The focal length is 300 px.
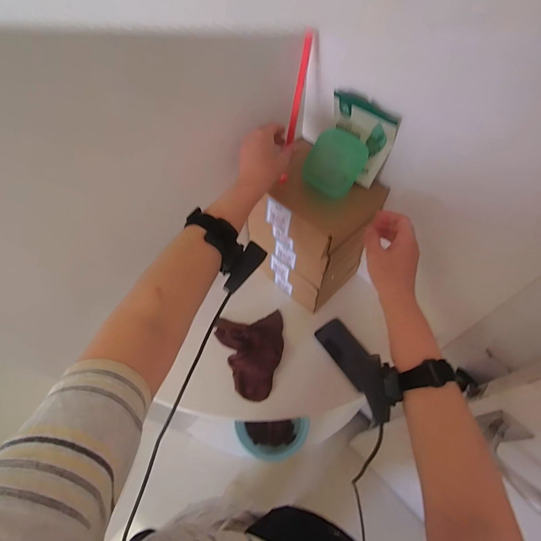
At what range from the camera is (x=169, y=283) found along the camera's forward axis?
31.1 centimetres

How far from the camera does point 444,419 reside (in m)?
0.30

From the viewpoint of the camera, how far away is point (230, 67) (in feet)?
1.48

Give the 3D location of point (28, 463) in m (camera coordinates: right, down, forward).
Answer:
(-0.151, 0.121, 0.195)

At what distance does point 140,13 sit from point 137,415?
0.41 m

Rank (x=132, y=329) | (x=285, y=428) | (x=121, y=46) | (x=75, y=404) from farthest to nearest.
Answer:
1. (x=285, y=428)
2. (x=121, y=46)
3. (x=132, y=329)
4. (x=75, y=404)

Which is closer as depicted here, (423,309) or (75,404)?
(75,404)

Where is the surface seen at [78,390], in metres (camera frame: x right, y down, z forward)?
(-0.144, 0.090, 0.234)

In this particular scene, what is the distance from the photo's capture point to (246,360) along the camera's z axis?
582 mm

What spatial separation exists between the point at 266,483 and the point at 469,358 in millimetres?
977

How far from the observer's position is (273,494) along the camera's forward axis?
1208 millimetres

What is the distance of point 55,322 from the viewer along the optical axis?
49.9 centimetres

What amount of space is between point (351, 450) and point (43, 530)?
128.8cm

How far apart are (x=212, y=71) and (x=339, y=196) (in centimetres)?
25.8

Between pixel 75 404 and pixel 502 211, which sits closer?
pixel 75 404

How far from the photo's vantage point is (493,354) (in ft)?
1.90

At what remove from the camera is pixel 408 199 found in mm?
504

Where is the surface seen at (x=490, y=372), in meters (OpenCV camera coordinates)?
(0.432, 0.200, 0.583)

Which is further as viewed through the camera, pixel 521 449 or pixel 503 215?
pixel 521 449

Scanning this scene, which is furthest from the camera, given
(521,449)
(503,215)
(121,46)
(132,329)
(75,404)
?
(521,449)

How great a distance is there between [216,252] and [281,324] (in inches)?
12.91

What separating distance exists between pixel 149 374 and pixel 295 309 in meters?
0.40

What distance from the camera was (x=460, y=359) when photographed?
2.139 ft
